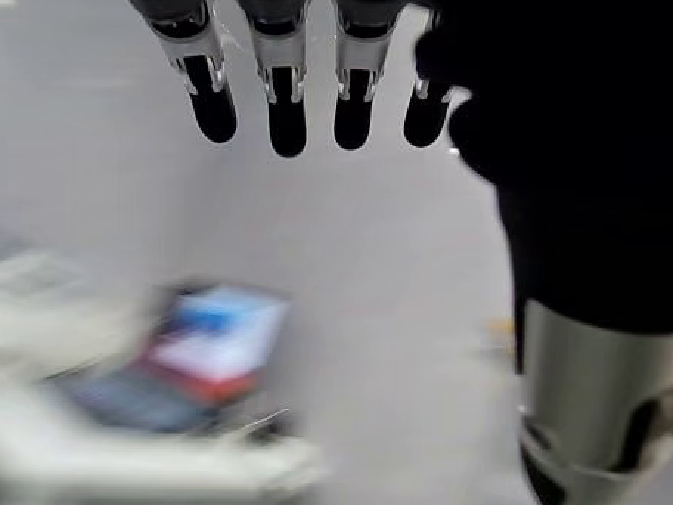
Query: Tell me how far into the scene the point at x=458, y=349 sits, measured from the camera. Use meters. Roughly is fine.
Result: That's 0.78 meters.
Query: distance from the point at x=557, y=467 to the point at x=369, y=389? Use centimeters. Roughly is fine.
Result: Roughly 78 centimeters in a straight line.
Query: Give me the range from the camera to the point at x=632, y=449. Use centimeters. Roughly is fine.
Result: 8 centimeters or so.
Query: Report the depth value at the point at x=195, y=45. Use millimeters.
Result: It's about 120 millimeters away.
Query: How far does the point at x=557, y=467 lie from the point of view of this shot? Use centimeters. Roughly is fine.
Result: 9 centimeters from the camera.
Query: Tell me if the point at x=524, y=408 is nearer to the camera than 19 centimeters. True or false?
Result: True.
